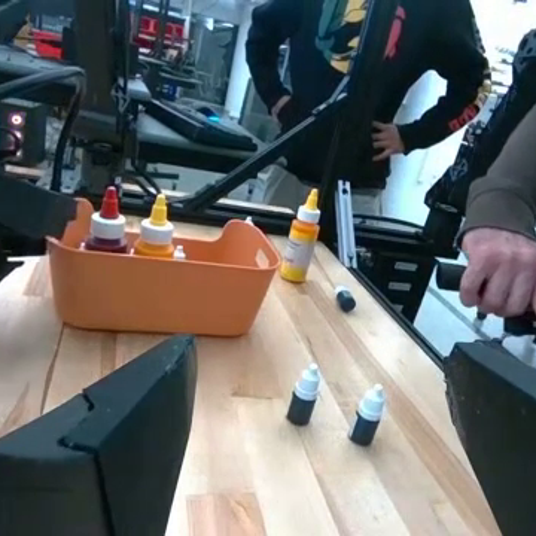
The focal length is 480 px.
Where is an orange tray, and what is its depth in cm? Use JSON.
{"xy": [121, 292], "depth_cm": 41.6}
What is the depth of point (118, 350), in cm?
42.2
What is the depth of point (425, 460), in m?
0.388
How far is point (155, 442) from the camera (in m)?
0.078
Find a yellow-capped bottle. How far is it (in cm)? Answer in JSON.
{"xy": [302, 235], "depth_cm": 63.7}
